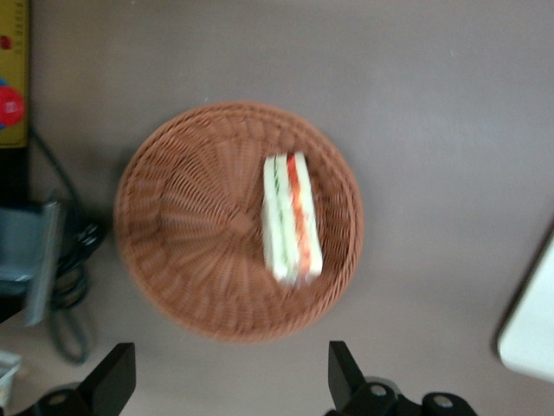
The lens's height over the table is 43.0 cm.
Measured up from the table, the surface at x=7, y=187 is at 3.5 cm.
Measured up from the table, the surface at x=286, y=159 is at 3.0 cm.
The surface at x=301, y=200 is 7.2 cm above the table.
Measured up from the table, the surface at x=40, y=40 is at 0.0 cm.
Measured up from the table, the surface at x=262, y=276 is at 1.7 cm.
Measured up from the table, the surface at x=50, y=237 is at 7.7 cm.
